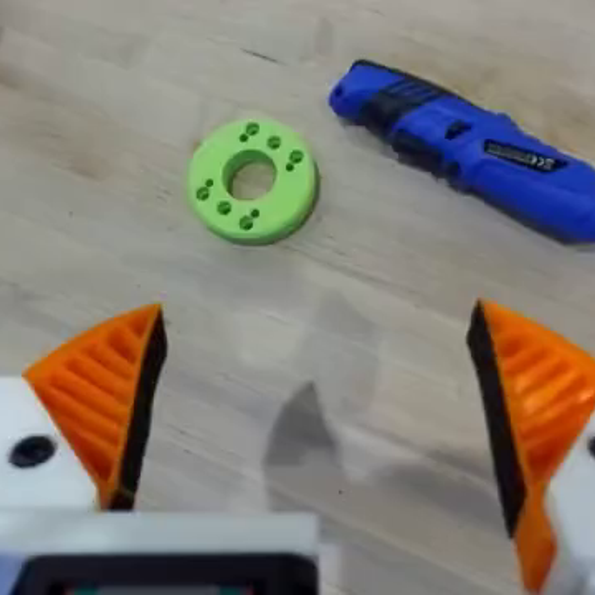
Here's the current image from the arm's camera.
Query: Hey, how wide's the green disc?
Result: 8.8 centimeters
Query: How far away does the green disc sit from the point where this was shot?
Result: 40.6 centimeters
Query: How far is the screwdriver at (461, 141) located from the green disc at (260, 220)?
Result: 14.0 centimeters
